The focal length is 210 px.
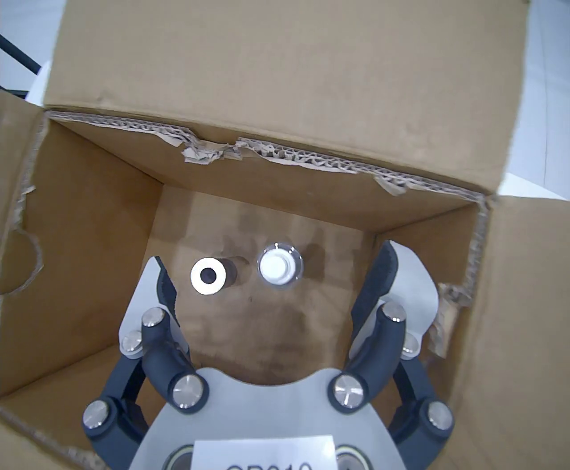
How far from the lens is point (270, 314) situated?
0.882 feet

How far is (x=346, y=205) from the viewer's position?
18.7 cm

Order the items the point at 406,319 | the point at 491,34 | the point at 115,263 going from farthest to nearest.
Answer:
1. the point at 115,263
2. the point at 491,34
3. the point at 406,319

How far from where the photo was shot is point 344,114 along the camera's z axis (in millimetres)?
114

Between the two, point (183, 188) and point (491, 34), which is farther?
point (183, 188)

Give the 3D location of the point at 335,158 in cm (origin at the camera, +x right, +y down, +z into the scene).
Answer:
(3.1, -4.3, 12.2)

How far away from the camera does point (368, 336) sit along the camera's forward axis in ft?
0.242

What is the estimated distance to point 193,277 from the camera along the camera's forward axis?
0.755 feet

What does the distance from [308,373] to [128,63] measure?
13.22 inches

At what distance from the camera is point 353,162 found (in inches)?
4.78

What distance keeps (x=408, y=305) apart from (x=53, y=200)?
0.256 meters

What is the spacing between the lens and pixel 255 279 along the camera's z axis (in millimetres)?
273

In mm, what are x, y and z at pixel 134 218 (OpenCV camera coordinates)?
(-179, -20, 260)

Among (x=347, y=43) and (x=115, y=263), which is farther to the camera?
(x=115, y=263)

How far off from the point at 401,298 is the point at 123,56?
0.208 metres

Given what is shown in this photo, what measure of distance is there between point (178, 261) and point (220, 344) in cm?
11.9

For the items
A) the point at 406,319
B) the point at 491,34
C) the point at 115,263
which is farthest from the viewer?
the point at 115,263

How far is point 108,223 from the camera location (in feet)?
0.737

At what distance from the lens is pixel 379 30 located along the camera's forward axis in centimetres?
10.8

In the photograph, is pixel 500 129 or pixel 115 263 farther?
pixel 115 263

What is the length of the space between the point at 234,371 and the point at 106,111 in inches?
11.48

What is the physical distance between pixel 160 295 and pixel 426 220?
0.605 ft

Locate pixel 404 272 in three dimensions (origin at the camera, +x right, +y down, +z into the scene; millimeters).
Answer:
(49, 15, 84)
